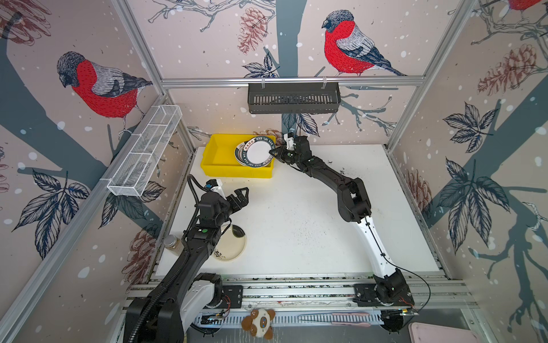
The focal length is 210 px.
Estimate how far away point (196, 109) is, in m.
1.105
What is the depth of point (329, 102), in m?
0.964
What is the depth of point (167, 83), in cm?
95.4
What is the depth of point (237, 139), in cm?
120.7
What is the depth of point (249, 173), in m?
1.072
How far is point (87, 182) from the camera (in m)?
0.623
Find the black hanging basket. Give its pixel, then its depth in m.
(263, 97), 0.972 m
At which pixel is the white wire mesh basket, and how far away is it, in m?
(131, 177), 0.717 m
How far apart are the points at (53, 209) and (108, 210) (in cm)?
16.8
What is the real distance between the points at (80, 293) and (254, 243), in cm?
54.0
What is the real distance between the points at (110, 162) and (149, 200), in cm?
26.3
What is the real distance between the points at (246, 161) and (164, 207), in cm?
45.6
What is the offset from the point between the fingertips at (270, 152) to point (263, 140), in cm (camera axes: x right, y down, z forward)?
-3.9, -6.8, 5.6
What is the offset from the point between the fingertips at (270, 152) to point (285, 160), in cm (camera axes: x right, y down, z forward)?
7.4, 4.0, -6.8
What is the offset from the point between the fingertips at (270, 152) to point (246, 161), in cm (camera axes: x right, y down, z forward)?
-12.1, 4.2, 1.8
